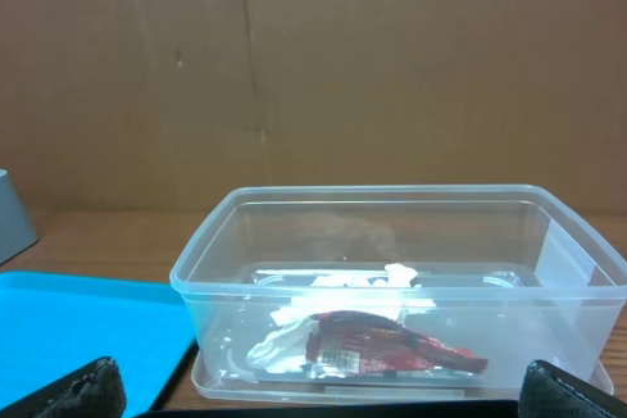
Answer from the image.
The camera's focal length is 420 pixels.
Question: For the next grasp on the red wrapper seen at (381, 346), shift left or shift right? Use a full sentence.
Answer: To grasp the red wrapper seen at (381, 346), the jaws have to slide right.

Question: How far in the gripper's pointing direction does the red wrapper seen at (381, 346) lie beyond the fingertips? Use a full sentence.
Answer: Ignoring sideways offset, the red wrapper seen at (381, 346) is ahead of the fingertips along the gripper's pointing direction by 17.0 cm.

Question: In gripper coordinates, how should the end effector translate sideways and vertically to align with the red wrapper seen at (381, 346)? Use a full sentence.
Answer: In the end effector's frame, pointing the fingers straight at the red wrapper seen at (381, 346) calls for a shift of 4.4 cm right and 13.4 cm down.

